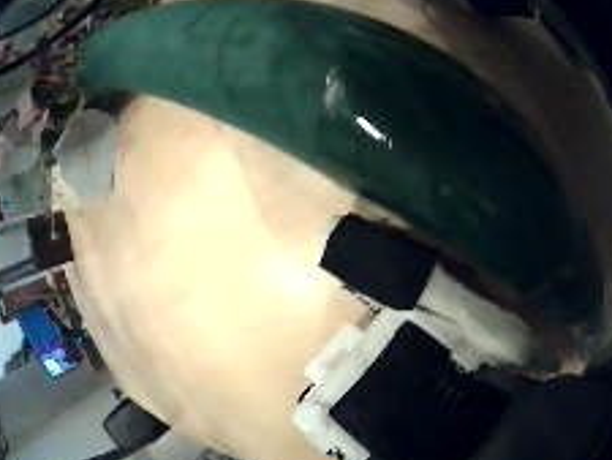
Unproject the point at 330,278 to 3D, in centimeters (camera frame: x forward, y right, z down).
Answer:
(6.5, 0.8, 1.6)

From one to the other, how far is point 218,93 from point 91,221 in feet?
0.81

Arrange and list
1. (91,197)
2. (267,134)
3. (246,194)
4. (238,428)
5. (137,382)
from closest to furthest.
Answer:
(267,134)
(246,194)
(238,428)
(91,197)
(137,382)

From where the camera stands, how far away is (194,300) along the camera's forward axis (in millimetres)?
94

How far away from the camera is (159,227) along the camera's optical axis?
0.312ft

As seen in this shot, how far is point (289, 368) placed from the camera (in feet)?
0.26

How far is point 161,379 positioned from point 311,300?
22.5cm

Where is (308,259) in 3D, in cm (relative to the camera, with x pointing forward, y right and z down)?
(6.7, 0.1, 1.0)

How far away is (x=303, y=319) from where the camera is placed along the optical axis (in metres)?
0.07

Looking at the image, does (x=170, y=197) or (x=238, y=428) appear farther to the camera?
(x=238, y=428)

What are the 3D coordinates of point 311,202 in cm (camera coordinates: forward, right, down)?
(6.3, 0.2, -0.8)

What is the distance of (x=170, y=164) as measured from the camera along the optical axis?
0.08 m

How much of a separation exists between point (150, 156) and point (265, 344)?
113 mm

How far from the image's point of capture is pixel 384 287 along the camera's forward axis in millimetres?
37

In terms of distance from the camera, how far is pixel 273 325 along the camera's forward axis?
7.7cm

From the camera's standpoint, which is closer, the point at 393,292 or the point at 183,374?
the point at 393,292

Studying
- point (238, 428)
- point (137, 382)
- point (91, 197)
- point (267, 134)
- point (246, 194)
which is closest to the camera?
point (267, 134)

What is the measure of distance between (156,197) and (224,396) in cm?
13.6

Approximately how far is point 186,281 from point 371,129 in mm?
106

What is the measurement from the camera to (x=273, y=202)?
0.07m

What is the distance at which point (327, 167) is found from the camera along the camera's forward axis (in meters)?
0.04

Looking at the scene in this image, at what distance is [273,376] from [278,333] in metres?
0.03

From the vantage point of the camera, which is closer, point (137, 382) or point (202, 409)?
point (202, 409)
